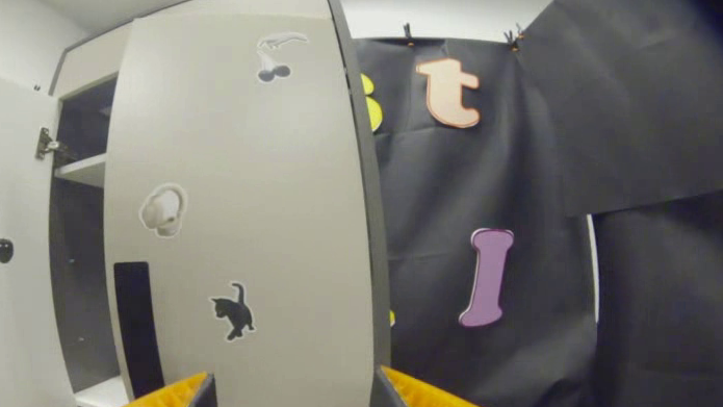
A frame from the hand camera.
[request] Can you measure the spot at (459, 142) to the spot at (527, 163) (cm)? Just the number.
[reply] 22.5
[request] Please give distance of the spot at (297, 107) from the spot at (456, 272). Measure in cm. Just the number.
[reply] 70.2
[request] I'd like to know the distance between the spot at (407, 81) and the spot at (513, 264). Measure in cm. Just the number.
[reply] 68.3
[request] Which one's further back, the spot at (297, 107) or the spot at (527, 163)?
[reply] spot at (527, 163)
[request] Which object lies further away from the lens, the spot at (97, 88) or the spot at (459, 142)?
[reply] spot at (459, 142)
